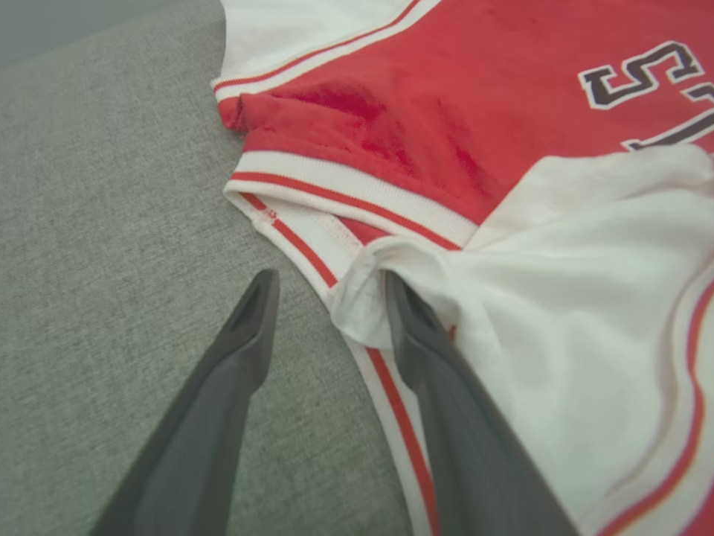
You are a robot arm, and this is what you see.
distance camera to the point at 142,152 (metres): 0.148
the point at 209,76 rearward offset from the point at 570,337 (metres): 0.062
closest to lens, the point at 596,341 or the point at 412,84: point at 596,341
the folded white sleeve located at 586,297 camera range (metres): 0.113
the point at 462,272 camera distance (metres): 0.113
estimated depth of the point at 290,380 (metres): 0.109
estimated 3D distance, the point at 570,337 to the folded white sleeve located at 586,297 (metres): 0.013
